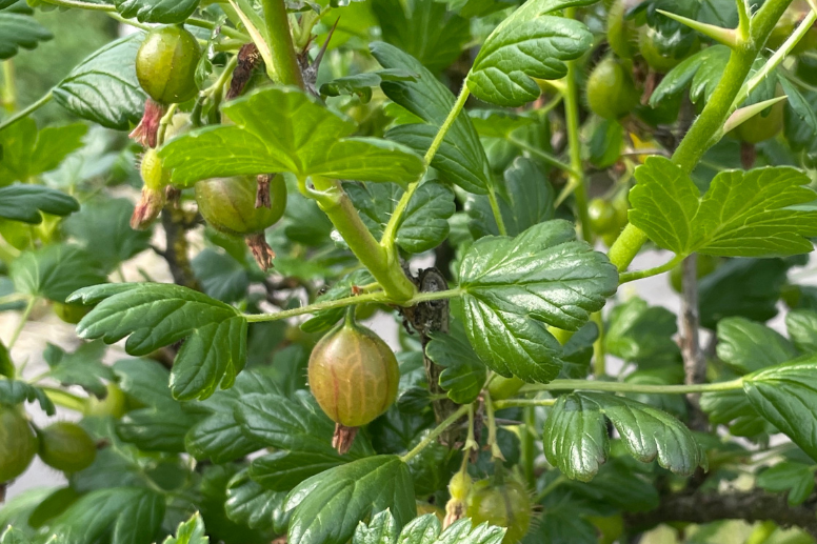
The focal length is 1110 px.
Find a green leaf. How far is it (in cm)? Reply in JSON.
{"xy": [286, 144], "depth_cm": 16.8}
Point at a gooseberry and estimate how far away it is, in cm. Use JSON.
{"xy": [353, 378], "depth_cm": 21.0}
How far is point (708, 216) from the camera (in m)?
0.194
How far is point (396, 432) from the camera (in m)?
0.252
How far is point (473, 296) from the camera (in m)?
0.203
